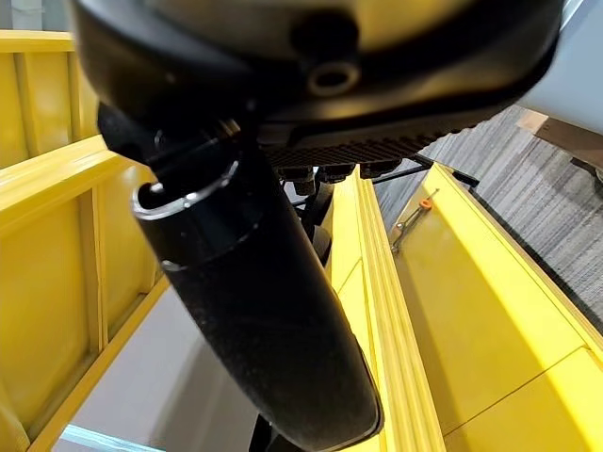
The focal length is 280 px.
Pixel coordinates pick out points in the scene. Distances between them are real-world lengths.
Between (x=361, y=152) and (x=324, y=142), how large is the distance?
0.012 m

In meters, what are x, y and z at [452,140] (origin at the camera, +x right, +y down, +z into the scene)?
(0.791, -0.490, 1.471)

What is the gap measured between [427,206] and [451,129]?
108.7 centimetres

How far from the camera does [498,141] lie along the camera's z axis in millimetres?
1130

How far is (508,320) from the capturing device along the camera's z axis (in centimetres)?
59.0

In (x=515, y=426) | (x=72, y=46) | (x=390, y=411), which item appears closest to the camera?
(x=390, y=411)

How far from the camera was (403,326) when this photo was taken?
32.7 cm

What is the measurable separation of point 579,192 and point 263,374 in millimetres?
1013

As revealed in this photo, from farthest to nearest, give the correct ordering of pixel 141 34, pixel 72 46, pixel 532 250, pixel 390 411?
pixel 532 250
pixel 72 46
pixel 390 411
pixel 141 34

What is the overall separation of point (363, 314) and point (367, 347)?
1.74 inches

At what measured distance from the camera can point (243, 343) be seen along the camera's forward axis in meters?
0.068

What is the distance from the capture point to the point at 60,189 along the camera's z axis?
27.4cm

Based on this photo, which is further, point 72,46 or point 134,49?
point 72,46

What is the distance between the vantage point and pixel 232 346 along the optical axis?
0.068 metres

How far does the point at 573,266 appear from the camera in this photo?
27.34 inches

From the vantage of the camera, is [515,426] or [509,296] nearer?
[515,426]

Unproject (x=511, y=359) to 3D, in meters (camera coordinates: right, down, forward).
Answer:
(0.414, 0.246, 0.554)

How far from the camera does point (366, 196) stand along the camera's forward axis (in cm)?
61.2

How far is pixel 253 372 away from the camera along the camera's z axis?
72 millimetres

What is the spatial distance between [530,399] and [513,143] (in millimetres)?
931

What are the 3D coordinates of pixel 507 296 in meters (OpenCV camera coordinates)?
(0.451, 0.134, 0.615)

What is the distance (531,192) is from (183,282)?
1.131 meters

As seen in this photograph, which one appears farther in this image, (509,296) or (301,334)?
(509,296)
